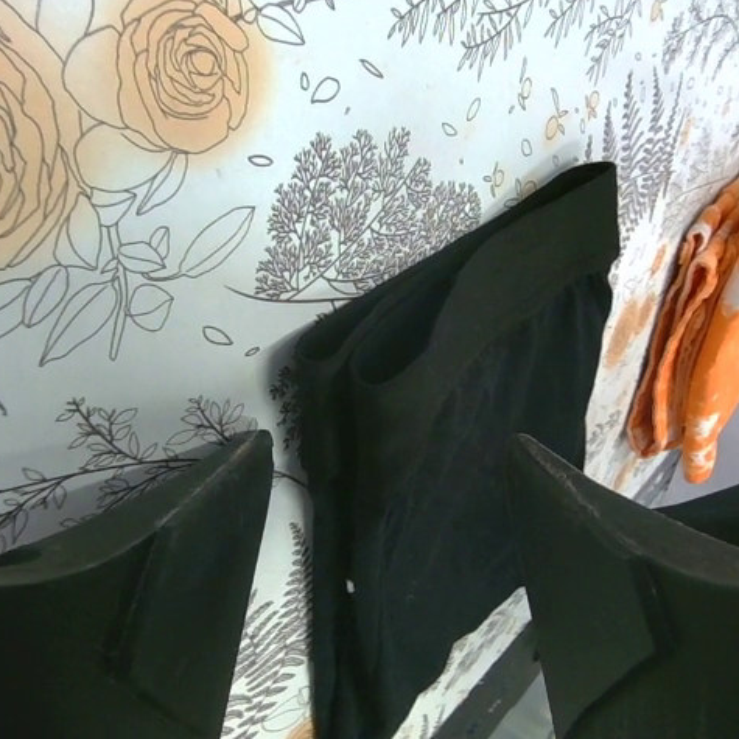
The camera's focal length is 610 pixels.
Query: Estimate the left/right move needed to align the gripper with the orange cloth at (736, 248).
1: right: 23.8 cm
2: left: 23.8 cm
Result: 1
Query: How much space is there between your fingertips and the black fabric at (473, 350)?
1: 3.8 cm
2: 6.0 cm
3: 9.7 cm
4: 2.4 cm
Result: 2
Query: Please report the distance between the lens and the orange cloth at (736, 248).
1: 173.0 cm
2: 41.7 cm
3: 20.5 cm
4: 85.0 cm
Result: 2
